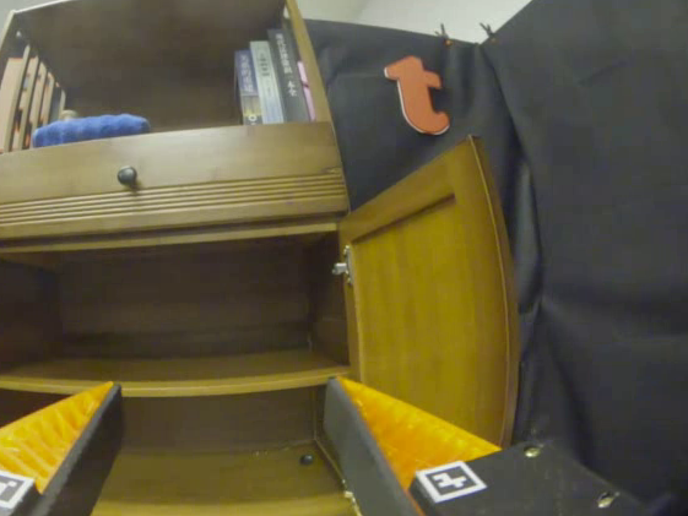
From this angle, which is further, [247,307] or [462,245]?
[247,307]

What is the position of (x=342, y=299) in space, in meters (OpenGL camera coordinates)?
(0.000, -0.069, -0.577)

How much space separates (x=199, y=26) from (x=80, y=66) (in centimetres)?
31.4

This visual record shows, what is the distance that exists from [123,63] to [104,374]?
30.48 inches

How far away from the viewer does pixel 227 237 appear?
1.504ft

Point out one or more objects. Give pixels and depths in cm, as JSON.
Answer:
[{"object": "blue cloth", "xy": [91, 129], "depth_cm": 42.8}, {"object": "wooden shoe cabinet", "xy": [152, 190], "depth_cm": 42.5}]

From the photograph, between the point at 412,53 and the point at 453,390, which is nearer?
the point at 453,390

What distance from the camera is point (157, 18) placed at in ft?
1.962

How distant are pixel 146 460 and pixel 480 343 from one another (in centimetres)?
77.2

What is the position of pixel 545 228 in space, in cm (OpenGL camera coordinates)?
(62.4, 8.1, -108.7)

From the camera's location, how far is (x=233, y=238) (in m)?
0.463

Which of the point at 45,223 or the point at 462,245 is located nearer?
the point at 462,245

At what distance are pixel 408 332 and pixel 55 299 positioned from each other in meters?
0.695

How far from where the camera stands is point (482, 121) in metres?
1.124

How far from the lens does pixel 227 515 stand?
0.489m

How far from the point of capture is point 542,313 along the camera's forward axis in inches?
42.75

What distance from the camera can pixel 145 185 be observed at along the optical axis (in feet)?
1.386

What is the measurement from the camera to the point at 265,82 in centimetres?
62.9
